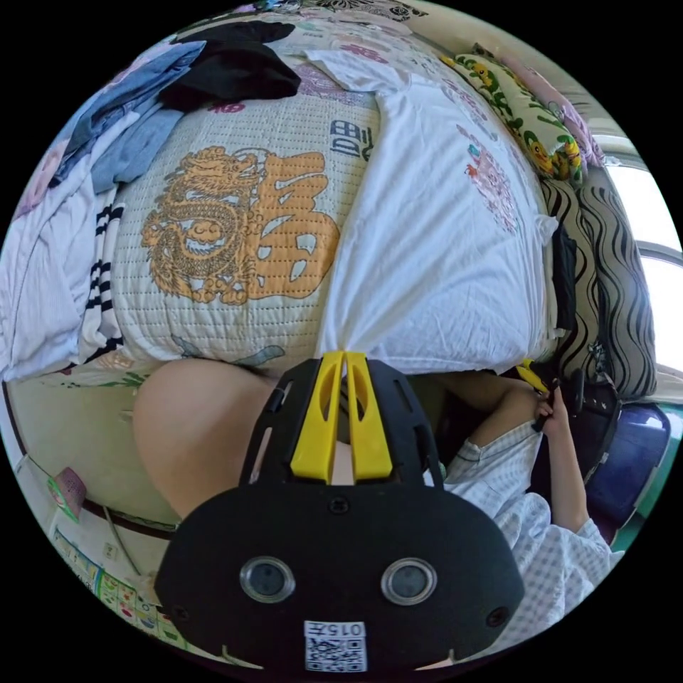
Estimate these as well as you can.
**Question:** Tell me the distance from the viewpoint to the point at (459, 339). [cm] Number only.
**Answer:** 28.1

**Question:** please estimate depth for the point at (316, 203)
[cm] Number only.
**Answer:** 17.0

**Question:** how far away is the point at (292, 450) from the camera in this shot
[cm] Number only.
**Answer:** 6.6

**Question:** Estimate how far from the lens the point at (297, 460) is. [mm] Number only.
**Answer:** 63

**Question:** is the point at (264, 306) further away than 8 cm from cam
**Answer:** yes

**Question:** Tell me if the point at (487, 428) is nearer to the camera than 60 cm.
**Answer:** yes

